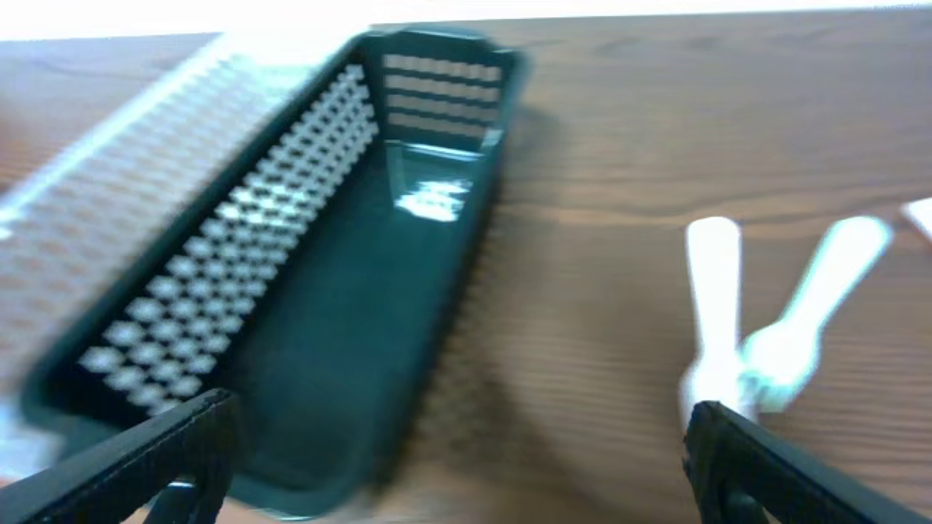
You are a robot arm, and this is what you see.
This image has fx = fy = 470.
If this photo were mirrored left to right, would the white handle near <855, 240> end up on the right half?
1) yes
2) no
2
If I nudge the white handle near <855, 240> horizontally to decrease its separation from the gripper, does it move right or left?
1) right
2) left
2
